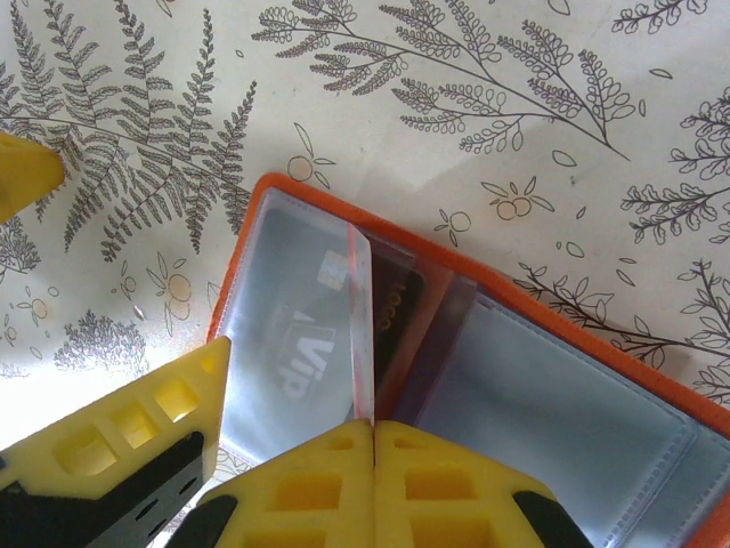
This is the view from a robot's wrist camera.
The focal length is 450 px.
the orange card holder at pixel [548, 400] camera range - 11.2 cm
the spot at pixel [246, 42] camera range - 13.8 cm
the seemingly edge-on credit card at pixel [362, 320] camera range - 13.0 cm
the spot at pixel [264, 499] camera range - 6.4 cm
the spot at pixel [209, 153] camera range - 15.0 cm
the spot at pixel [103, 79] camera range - 15.9 cm
